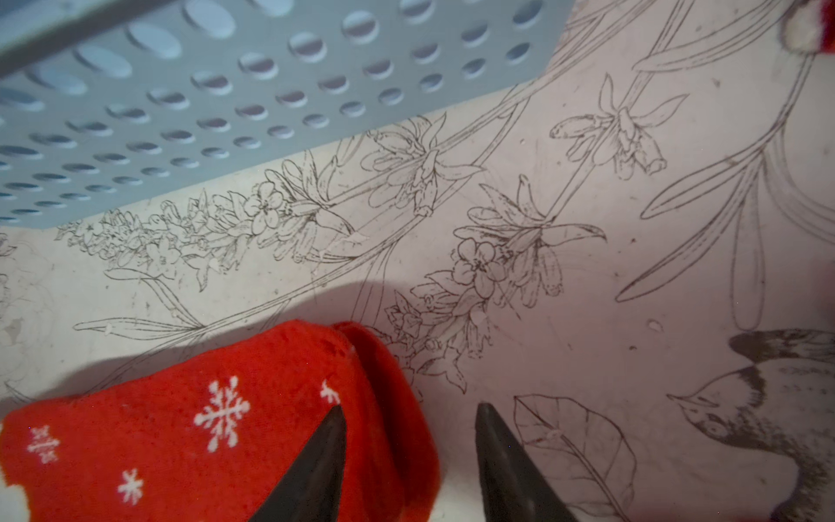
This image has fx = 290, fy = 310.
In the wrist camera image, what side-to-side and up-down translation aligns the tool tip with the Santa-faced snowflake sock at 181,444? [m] left by 0.100m / down by 0.038m
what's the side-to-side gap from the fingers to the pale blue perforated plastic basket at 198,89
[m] left by 0.062m
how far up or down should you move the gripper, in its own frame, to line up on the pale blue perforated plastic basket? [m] up by 0.090m
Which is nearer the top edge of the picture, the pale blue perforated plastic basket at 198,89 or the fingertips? the pale blue perforated plastic basket at 198,89
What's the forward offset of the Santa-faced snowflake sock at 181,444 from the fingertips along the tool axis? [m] 0.016m
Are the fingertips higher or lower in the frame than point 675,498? higher
